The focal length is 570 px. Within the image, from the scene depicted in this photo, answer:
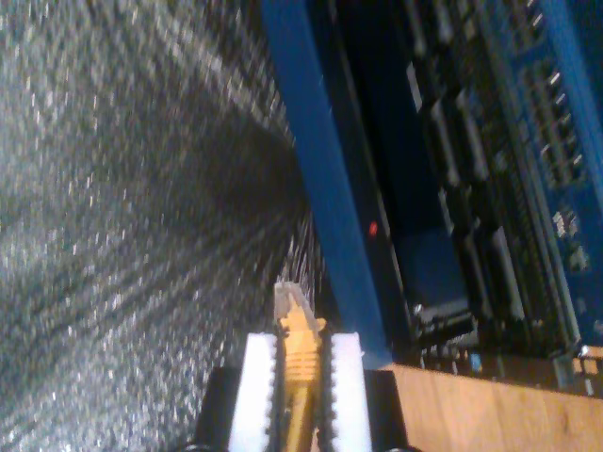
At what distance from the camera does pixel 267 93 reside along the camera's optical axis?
52.4 cm

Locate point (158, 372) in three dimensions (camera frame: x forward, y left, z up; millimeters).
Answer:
(439, 114, -113)

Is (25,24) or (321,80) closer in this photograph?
(25,24)

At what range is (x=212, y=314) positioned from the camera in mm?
466

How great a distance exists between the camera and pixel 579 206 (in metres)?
0.388

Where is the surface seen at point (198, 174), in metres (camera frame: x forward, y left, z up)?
(0.482, 0.092, 0.042)

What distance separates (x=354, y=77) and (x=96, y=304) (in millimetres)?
339

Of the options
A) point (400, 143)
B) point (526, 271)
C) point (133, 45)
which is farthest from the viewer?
point (400, 143)

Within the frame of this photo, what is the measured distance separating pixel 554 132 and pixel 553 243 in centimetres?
7.7

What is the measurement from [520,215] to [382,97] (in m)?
0.212

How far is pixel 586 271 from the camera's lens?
0.392m

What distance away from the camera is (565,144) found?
0.388 metres

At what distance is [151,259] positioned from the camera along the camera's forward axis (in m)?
0.453

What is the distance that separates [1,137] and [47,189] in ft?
0.156

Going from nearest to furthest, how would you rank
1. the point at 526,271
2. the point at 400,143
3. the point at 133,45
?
1. the point at 526,271
2. the point at 133,45
3. the point at 400,143

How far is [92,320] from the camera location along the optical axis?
0.426 m

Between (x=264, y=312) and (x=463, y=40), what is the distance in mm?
268

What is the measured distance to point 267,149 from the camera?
20.41 inches

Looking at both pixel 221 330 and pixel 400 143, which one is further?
pixel 400 143

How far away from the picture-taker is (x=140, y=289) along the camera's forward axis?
44.5cm

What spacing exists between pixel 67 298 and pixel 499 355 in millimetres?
335

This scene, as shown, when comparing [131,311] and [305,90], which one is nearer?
[131,311]

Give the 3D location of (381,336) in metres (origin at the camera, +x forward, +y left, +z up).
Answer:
(0.602, -0.076, -0.118)
